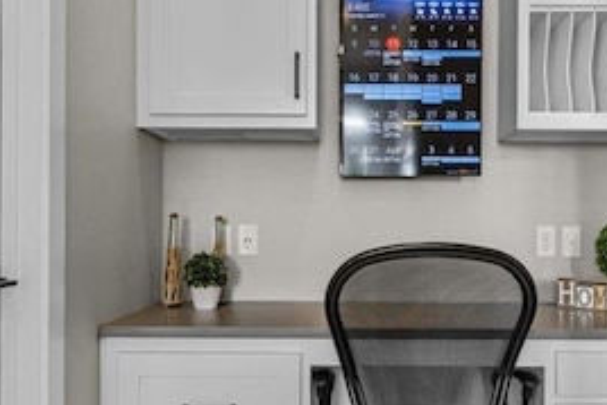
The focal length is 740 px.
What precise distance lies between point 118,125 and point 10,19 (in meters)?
0.62

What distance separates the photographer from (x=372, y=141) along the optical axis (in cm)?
268

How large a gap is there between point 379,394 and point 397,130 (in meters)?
1.11

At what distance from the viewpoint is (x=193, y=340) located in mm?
2057

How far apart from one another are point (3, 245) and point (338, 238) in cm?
134

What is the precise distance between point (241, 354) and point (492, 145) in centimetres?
127

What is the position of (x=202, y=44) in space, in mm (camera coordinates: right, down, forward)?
(-315, -502, 2403)

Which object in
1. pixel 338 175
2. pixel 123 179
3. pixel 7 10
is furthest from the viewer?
pixel 338 175

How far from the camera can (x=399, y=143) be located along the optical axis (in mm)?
2677

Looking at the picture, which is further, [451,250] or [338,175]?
[338,175]

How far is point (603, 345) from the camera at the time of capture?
79.1 inches

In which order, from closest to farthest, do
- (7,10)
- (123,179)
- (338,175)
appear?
(7,10), (123,179), (338,175)

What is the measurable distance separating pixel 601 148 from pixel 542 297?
1.97 feet

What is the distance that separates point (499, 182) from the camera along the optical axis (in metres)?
2.72

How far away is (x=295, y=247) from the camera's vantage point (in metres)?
2.76

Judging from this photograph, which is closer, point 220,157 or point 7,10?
point 7,10

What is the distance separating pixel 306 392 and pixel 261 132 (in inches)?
36.3

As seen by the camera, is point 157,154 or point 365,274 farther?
point 157,154

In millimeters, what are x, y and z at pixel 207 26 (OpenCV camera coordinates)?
(-300, -559, 2399)

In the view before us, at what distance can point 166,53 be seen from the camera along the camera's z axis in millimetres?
2405

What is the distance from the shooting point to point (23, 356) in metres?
1.67

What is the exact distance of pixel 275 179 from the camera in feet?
9.08

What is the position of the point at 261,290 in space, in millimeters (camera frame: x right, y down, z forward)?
(-150, 329, 2760)
